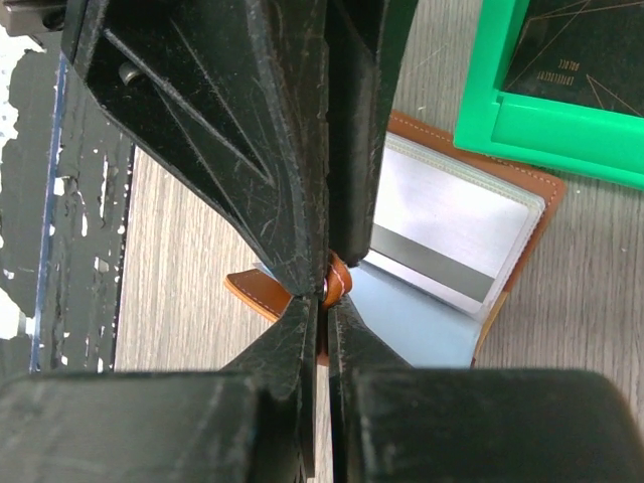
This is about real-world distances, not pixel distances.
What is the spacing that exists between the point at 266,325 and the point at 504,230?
13.5 centimetres

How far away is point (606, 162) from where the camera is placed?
16.7cm

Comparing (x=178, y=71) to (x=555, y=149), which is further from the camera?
(x=555, y=149)

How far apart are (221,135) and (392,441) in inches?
3.38

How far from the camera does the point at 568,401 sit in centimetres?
3.2

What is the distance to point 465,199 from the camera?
0.198 meters

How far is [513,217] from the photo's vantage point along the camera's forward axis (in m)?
0.192

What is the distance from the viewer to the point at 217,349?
0.830 feet

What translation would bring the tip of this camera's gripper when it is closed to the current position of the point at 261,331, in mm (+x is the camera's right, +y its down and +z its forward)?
(-35, 31, 96)

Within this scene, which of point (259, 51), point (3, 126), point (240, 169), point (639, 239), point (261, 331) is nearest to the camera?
point (259, 51)

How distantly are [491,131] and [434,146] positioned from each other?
38mm

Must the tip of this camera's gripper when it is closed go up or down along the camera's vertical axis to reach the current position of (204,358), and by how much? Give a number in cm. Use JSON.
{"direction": "down", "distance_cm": 4.9}

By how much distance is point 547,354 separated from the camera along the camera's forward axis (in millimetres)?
201

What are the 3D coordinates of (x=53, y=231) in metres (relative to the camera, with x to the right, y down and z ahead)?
(-0.177, -0.006, 0.290)

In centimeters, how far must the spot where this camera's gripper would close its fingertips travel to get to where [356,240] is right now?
3.3

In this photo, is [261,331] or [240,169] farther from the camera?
[261,331]

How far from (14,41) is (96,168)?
0.371 ft

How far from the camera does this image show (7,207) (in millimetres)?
301

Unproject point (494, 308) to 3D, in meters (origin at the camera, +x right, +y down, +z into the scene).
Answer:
(0.082, 0.032, 0.204)

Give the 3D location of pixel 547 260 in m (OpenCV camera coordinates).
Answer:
(0.107, 0.009, 0.203)

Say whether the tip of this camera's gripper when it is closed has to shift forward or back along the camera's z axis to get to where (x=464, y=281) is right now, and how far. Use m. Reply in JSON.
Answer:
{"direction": "forward", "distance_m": 0.052}

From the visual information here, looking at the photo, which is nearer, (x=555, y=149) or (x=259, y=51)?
(x=259, y=51)

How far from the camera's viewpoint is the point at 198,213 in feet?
0.853

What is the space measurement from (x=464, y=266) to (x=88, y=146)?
0.805 feet

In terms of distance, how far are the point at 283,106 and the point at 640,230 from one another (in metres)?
0.187

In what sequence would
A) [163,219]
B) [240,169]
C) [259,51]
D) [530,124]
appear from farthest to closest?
[163,219] > [530,124] > [240,169] > [259,51]

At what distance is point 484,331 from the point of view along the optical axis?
0.673ft
